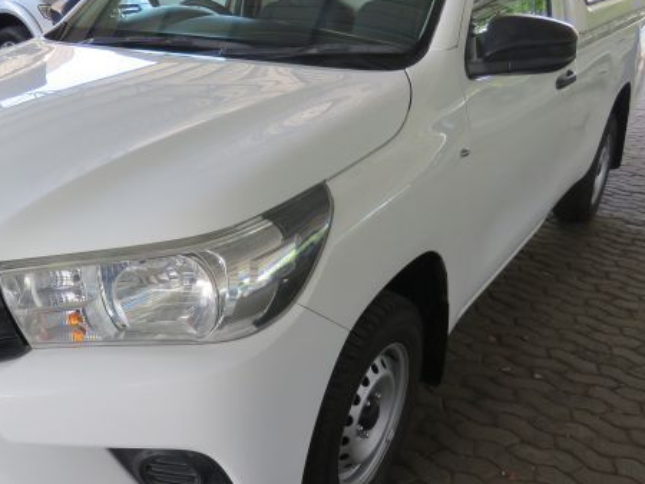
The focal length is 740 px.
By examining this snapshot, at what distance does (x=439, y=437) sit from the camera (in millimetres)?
2759

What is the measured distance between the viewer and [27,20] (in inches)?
291

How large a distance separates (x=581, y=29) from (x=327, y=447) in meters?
2.44

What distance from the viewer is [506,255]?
3053 mm

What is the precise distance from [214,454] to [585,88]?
9.26 ft

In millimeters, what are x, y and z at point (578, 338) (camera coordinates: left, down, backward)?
(-1159, 445, -3551)

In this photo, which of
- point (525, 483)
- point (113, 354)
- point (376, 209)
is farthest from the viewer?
point (525, 483)

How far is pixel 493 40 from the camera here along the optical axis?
2332 mm

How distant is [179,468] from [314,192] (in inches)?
26.8

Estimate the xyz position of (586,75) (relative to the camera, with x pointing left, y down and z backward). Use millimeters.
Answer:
(-1213, -775, -3620)

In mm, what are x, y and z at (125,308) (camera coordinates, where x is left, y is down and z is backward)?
(410, 139, -1495)

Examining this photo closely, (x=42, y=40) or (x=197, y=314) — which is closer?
(x=197, y=314)

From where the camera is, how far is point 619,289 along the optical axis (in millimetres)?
4077

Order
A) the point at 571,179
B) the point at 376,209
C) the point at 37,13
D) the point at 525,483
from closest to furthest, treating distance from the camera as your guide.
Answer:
the point at 376,209 → the point at 525,483 → the point at 571,179 → the point at 37,13

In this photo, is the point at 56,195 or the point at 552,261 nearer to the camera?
the point at 56,195

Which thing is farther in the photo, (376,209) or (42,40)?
(42,40)

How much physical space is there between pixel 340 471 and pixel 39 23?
6627 millimetres

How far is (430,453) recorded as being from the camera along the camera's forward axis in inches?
105

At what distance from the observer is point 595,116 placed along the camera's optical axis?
402 centimetres

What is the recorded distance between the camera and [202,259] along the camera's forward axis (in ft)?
4.92

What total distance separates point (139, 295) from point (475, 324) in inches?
94.2

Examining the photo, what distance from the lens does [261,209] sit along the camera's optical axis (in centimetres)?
157

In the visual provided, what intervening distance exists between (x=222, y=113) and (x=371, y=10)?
2.82 ft
